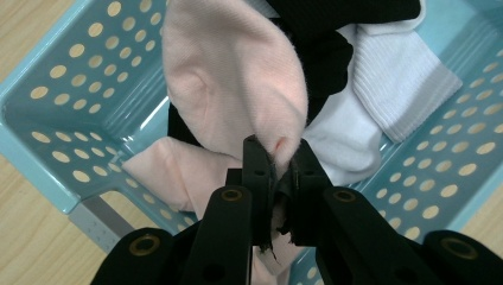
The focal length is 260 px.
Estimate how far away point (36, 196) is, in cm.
20.5
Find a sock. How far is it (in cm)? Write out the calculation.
Location: (403, 82)
Edges: (357, 37), (430, 114)
Apparent size = √((430 - 357)² + (114 - 37)²) = 106 px
Actual size ≈ 7.9 cm
Distance = focal length × actual size / apparent size = 260 × 7.9 / 106 = 19.4 cm
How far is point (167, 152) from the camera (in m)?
0.171
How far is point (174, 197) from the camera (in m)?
0.173
